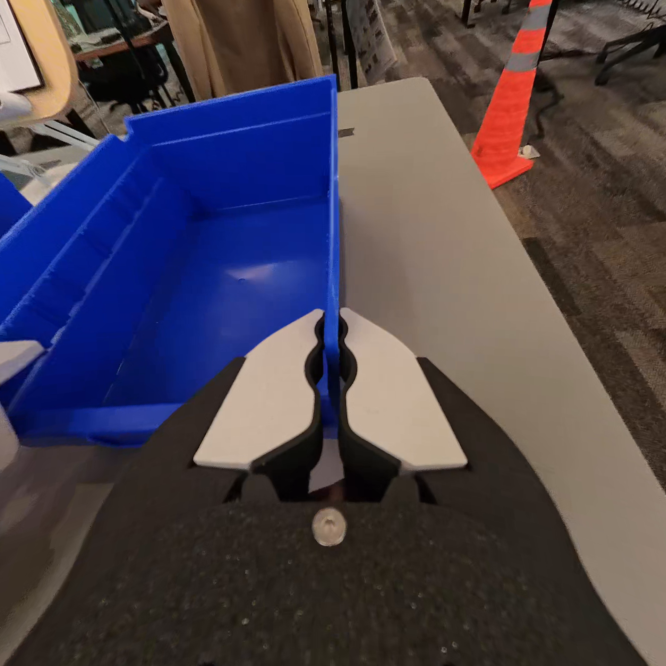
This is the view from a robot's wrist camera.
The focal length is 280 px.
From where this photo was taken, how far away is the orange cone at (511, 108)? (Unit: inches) 48.5
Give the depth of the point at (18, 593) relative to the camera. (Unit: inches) 6.2
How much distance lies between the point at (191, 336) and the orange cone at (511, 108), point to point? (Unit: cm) 167.1
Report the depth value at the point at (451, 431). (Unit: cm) 7.1
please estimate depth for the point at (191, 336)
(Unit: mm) 240
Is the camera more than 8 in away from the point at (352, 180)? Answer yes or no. yes
